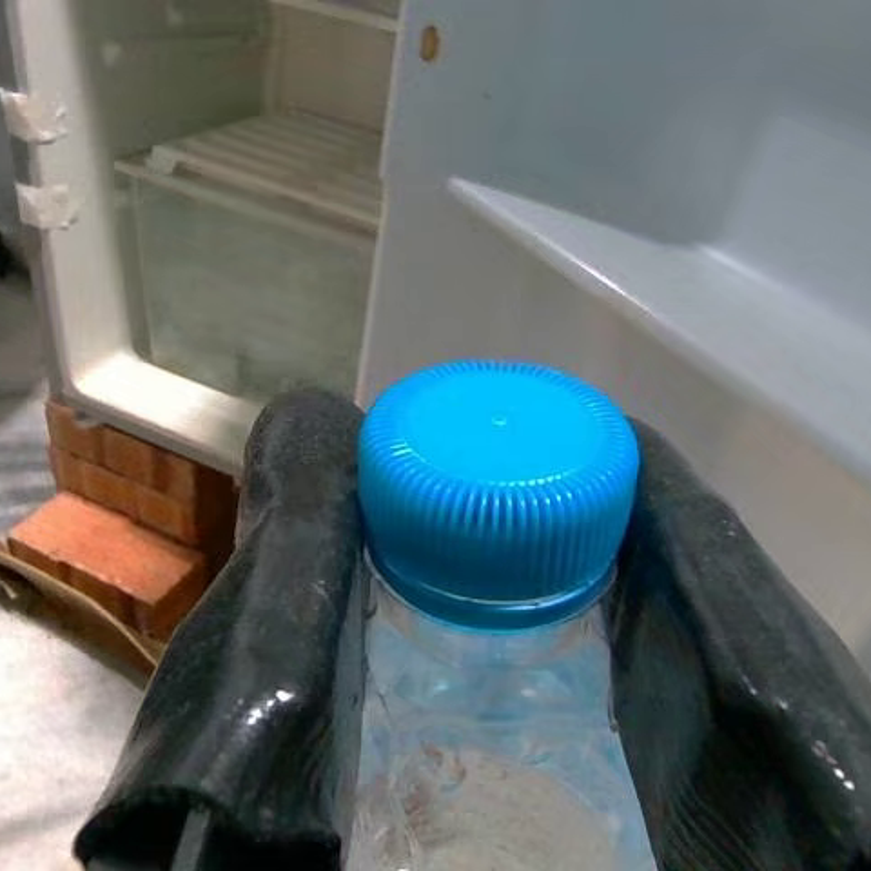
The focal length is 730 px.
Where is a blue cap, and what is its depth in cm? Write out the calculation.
Location: (499, 467)
Edges: (360, 495), (634, 495)
Span in pixels = 634 - 360 = 274 px
Physical span ≈ 2.7 cm
Distance from the camera = focal length * physical span / span in pixels = 730 * 2.7 / 274 = 7.2 cm
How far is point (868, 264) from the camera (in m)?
0.249
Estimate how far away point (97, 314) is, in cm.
77.7
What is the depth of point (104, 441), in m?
0.839
